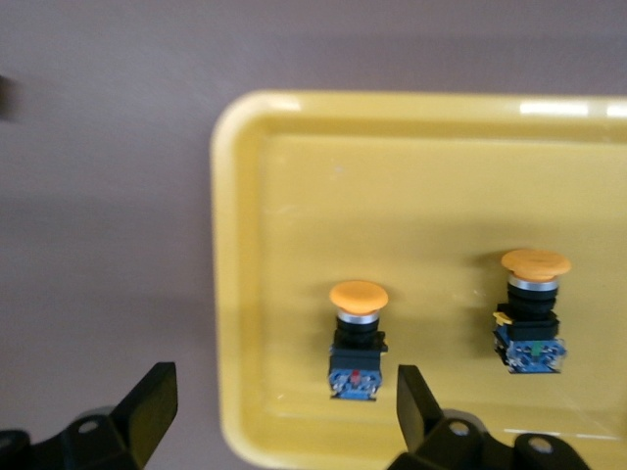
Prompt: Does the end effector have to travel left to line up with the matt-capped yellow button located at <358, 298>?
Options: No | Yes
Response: No

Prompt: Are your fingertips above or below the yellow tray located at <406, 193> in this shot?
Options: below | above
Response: below

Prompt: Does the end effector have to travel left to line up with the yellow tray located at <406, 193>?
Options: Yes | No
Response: No

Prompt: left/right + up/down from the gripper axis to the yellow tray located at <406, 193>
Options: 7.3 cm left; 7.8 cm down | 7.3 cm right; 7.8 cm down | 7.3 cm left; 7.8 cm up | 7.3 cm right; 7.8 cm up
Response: 7.3 cm right; 7.8 cm up

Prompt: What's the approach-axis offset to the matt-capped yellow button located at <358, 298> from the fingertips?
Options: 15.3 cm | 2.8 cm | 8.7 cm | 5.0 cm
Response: 8.7 cm

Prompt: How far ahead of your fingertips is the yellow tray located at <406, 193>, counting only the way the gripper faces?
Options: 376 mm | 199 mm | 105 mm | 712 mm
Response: 105 mm

